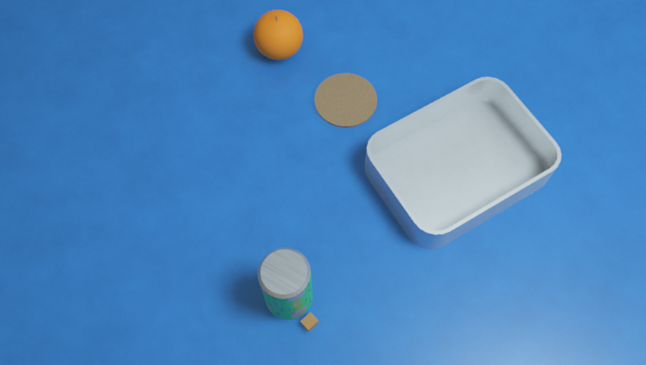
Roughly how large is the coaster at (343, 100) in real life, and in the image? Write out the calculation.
Real size ≈ 10.0 cm
Endpoints: (315, 100), (376, 100)
Size in pixels = 376 - 315 = 61 px
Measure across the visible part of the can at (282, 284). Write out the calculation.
Real size ≈ 6.2 cm
Endpoints: (262, 291), (310, 275)
Size in pixels = √((310 - 262)² + (291 - 275)²) = 51 px
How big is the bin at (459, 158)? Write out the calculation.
Real size ≈ 25.8 cm
Endpoints: (385, 203), (533, 115)
Size in pixels = √((533 - 385)² + (203 - 115)²) = 172 px
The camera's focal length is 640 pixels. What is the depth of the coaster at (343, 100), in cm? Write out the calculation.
Depth = focal length × real size / size in pixels = 640 × 10.0 / 61 = 104.9 cm
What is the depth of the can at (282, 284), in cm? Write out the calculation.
Depth = focal length × real size / size in pixels = 640 × 6.2 / 51 = 77.8 cm
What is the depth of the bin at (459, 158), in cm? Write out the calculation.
Depth = focal length × real size / size in pixels = 640 × 25.8 / 172 = 96.0 cm
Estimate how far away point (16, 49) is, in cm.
109.3
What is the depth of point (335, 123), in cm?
102.2
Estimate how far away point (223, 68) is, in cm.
107.3
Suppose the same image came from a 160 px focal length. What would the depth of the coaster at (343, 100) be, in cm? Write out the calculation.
Depth = focal length × real size / size in pixels = 160 × 10.0 / 61 = 26.2 cm
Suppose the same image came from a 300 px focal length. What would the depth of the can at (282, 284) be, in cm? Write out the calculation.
Depth = focal length × real size / size in pixels = 300 × 6.2 / 51 = 36.5 cm
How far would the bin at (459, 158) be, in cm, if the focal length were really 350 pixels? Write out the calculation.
Depth = focal length × real size / size in pixels = 350 × 25.8 / 172 = 52.5 cm
